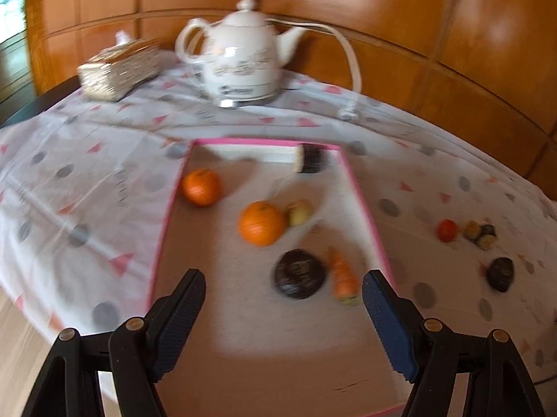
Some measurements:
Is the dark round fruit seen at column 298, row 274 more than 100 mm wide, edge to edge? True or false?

false

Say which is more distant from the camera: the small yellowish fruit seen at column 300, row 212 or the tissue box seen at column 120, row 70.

It's the tissue box.

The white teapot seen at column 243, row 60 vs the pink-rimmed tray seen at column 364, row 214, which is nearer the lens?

Looks like the pink-rimmed tray.

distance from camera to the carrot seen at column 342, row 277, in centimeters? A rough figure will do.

Close to 20 cm.

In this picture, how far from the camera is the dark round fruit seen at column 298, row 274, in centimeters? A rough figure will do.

About 19 cm from the camera.

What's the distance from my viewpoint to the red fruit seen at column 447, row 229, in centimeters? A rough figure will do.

27 cm, roughly.

